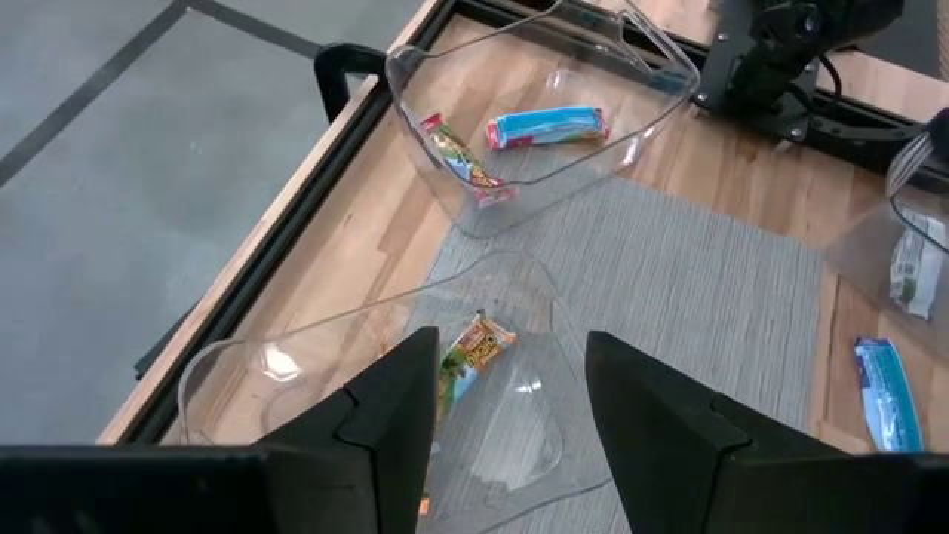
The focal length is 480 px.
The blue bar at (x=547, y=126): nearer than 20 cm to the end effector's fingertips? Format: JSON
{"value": false}
